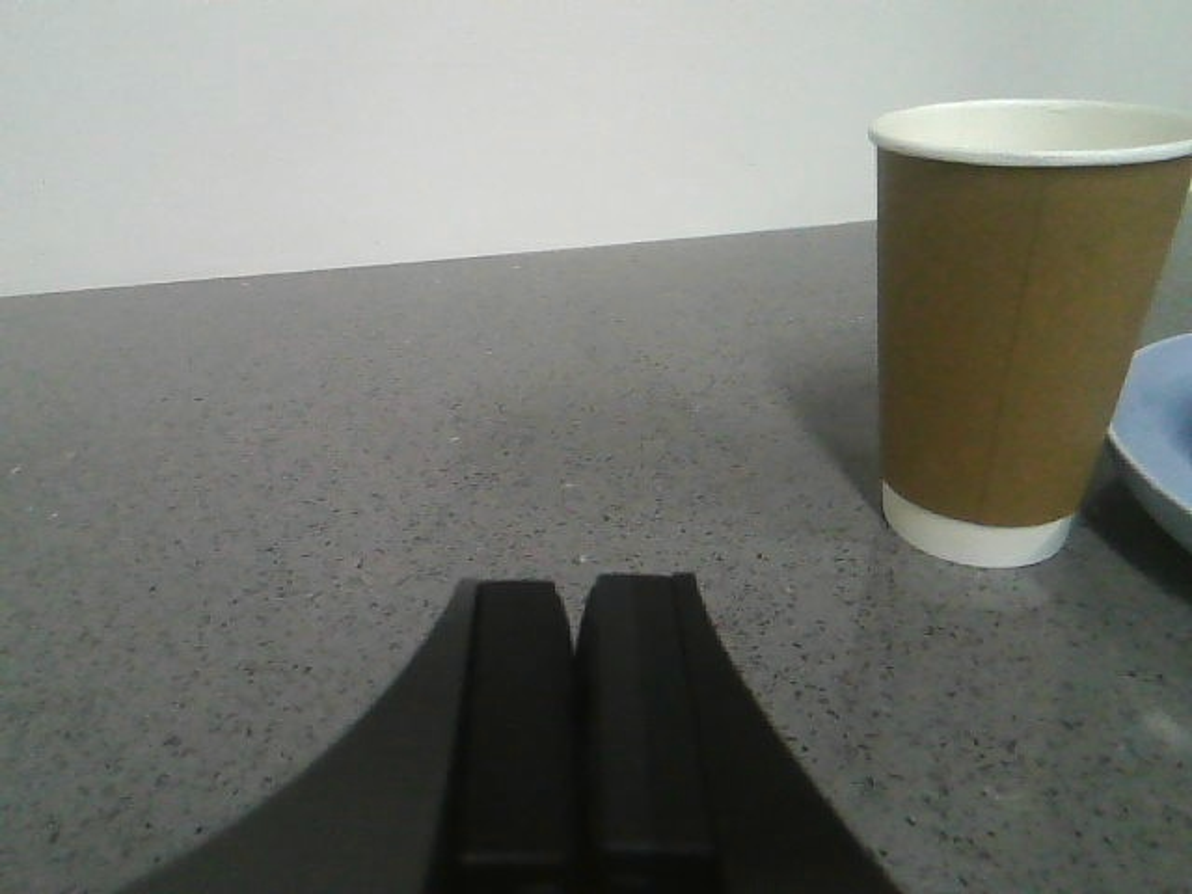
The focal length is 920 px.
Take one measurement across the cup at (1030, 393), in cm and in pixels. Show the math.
Physical size ≈ 15.0 cm
Edge pixels: (1030, 101), (1030, 563)
Size in the image = 563 − 101 = 462 px
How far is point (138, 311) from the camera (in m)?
0.586
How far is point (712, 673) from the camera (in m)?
0.092
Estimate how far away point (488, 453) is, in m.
0.387
